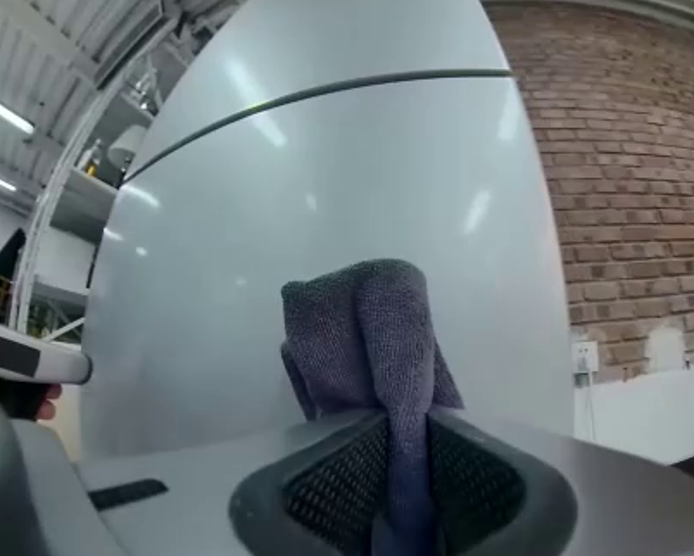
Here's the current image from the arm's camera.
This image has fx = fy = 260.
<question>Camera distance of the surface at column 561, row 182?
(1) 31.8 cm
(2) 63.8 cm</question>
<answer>2</answer>
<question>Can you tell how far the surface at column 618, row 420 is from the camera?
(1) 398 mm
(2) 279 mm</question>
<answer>1</answer>
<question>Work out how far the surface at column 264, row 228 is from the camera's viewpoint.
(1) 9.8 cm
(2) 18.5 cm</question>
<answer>2</answer>
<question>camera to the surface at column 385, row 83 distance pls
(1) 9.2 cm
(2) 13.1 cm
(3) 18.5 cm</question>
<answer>3</answer>
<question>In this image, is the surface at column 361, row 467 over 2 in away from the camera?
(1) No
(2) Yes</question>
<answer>2</answer>
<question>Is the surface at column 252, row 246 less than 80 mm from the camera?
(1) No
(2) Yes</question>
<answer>1</answer>
